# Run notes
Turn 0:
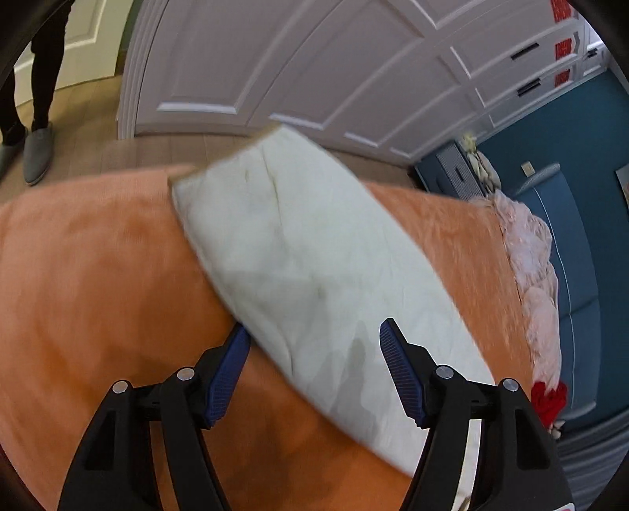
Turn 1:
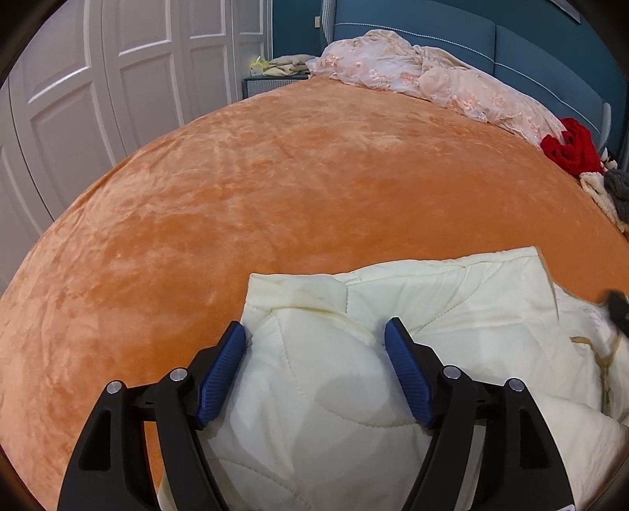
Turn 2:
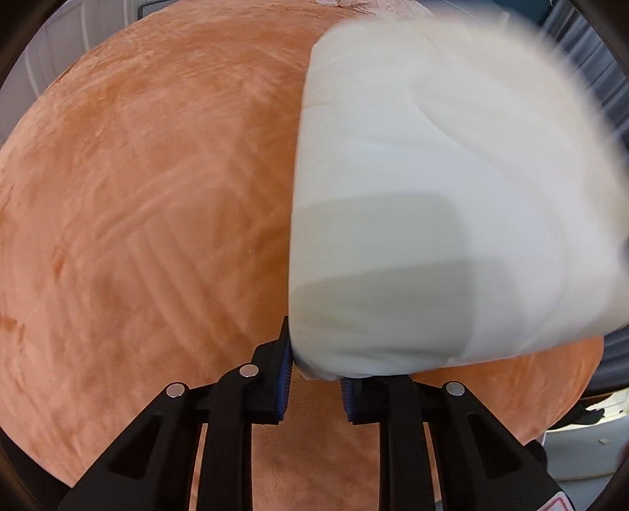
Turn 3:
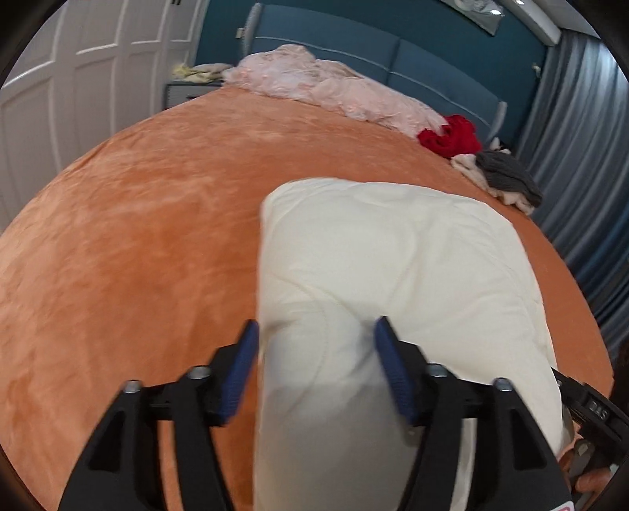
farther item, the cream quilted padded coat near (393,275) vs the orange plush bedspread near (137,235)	the orange plush bedspread
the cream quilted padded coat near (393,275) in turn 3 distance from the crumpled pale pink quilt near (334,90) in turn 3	112.0 cm
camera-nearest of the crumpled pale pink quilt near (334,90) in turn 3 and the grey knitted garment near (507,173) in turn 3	the grey knitted garment
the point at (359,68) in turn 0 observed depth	62.8 cm
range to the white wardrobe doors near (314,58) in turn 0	55.1 cm
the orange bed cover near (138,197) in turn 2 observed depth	14.6 cm
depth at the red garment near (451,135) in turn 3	101.4 cm
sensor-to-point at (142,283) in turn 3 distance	17.5 cm
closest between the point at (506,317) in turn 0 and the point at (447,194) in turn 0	the point at (506,317) in turn 0
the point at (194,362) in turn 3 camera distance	14.9 cm
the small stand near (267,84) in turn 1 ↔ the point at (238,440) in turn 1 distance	154.8 cm
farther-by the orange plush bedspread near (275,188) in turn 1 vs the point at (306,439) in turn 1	12.3 cm
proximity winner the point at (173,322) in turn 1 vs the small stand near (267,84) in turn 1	the point at (173,322) in turn 1
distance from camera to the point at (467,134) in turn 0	128.9 cm
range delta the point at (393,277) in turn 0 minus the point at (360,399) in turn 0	5.0 cm
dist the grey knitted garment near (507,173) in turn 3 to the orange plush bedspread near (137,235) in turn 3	120.3 cm
